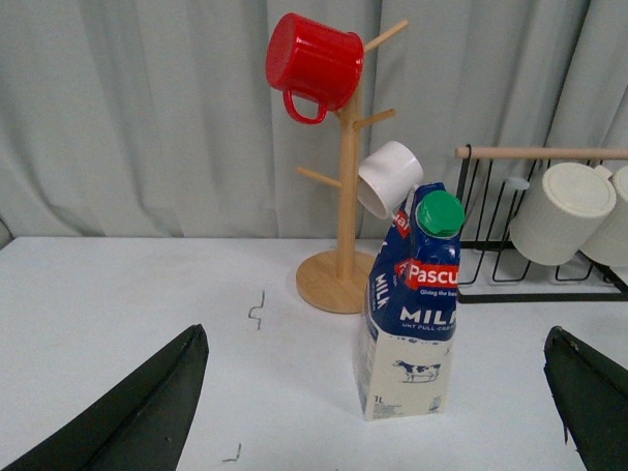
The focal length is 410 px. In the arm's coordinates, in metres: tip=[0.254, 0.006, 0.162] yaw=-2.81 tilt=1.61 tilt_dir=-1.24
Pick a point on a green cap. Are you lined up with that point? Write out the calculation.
Green cap: at (440, 214)
Going straight down, the gripper lands: below the image
Offset right in the image ≈ 0.066 m
Offset up in the image ≈ 0.170 m
Image right, in the arm's axes = (cos(yaw), sin(yaw)) = (cos(-2.81), sin(-2.81)) = (-0.946, -0.326)
Image up, in the arm's axes = (-sin(yaw), cos(yaw)) = (0.326, -0.946)
Move = offset right * image right + offset up * image up = 0.066 * (-0.946, -0.326) + 0.170 * (0.326, -0.946) = (-0.007, -0.182) m
Target = tip + move = (0.254, 0.006) + (-0.007, -0.182) = (0.247, -0.176) m
Distance to move = sqrt((-0.007)^2 + (-0.182)^2) = 0.182 m
Lined up (within 0.02 m)? 0.182 >= 0.02, so no
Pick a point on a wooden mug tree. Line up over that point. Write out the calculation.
Wooden mug tree: at (332, 280)
Going straight down, the gripper lands: below the image
Offset right in the image ≈ 0.003 m
Offset up in the image ≈ 0.365 m
Image right, in the arm's axes = (cos(yaw), sin(yaw)) = (cos(-2.81), sin(-2.81)) = (-0.946, -0.326)
Image up, in the arm's axes = (-sin(yaw), cos(yaw)) = (0.326, -0.946)
Move = offset right * image right + offset up * image up = 0.003 * (-0.946, -0.326) + 0.365 * (0.326, -0.946) = (0.116, -0.346) m
Target = tip + move = (0.254, 0.006) + (0.116, -0.346) = (0.370, -0.340) m
Distance to move = sqrt(0.116^2 + (-0.346)^2) = 0.365 m
Lined up already (within 0.02 m)? 0.365 >= 0.02, so no
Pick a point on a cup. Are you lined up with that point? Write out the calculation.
Cup: at (314, 64)
Going straight down, the gripper lands: below the image
Offset right in the image ≈ -0.024 m
Offset up in the image ≈ 0.306 m
Image right, in the arm's axes = (cos(yaw), sin(yaw)) = (cos(-2.81), sin(-2.81)) = (-0.946, -0.326)
Image up, in the arm's axes = (-sin(yaw), cos(yaw)) = (0.326, -0.946)
Move = offset right * image right + offset up * image up = -0.024 * (-0.946, -0.326) + 0.306 * (0.326, -0.946) = (0.122, -0.282) m
Target = tip + move = (0.254, 0.006) + (0.122, -0.282) = (0.376, -0.276) m
Distance to move = sqrt(0.122^2 + (-0.282)^2) = 0.307 m
Lined up (within 0.02 m)? 0.307 >= 0.02, so no
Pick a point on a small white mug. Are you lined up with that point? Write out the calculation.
Small white mug: at (571, 199)
Going straight down, the gripper lands: below the image
Offset right in the image ≈ 0.243 m
Offset up in the image ≈ 0.312 m
Image right, in the arm's axes = (cos(yaw), sin(yaw)) = (cos(-2.81), sin(-2.81)) = (-0.946, -0.326)
Image up, in the arm's axes = (-sin(yaw), cos(yaw)) = (0.326, -0.946)
Move = offset right * image right + offset up * image up = 0.243 * (-0.946, -0.326) + 0.312 * (0.326, -0.946) = (-0.128, -0.374) m
Target = tip + move = (0.254, 0.006) + (-0.128, -0.374) = (0.126, -0.368) m
Distance to move = sqrt((-0.128)^2 + (-0.374)^2) = 0.395 m
Lined up (within 0.02 m)? 0.395 >= 0.02, so no
